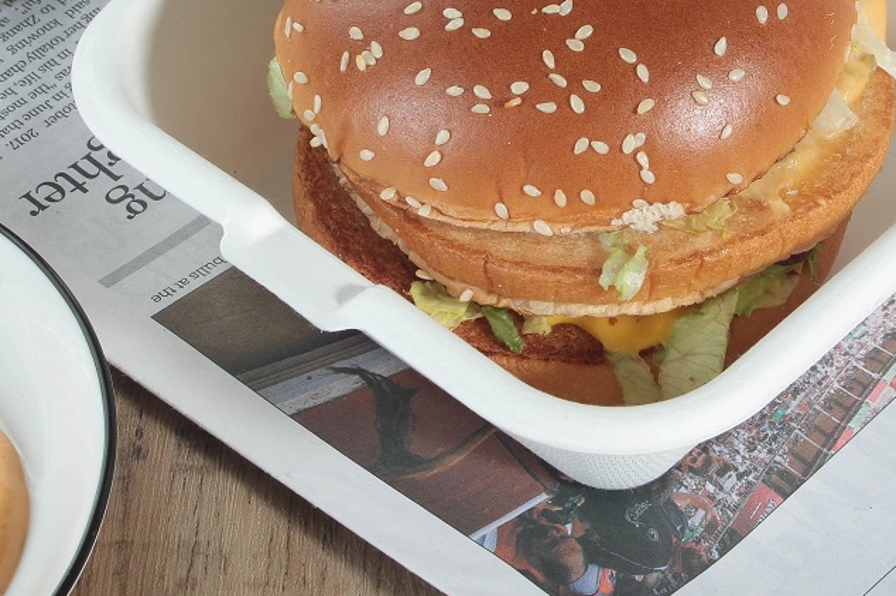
I want the one farther from the camera, the spot at pixel <187, 64> or the spot at pixel <883, 277>.
The spot at pixel <187, 64>.
What is the Euclidean distance between the burger located at <585, 84> and the lettuce leaf located at <465, 312>?
About 4.8 cm.
Say whether the burger located at <585, 84> is located less than 60 cm from the camera that shot this. True or false?
True.
Find the real distance, not the image one, between the spot at pixel <883, 277> and the spot at pixel <187, 64>.
About 12.5 cm.
For this image, determine the depth of the spot at pixel <327, 76>.
About 32.2 cm.
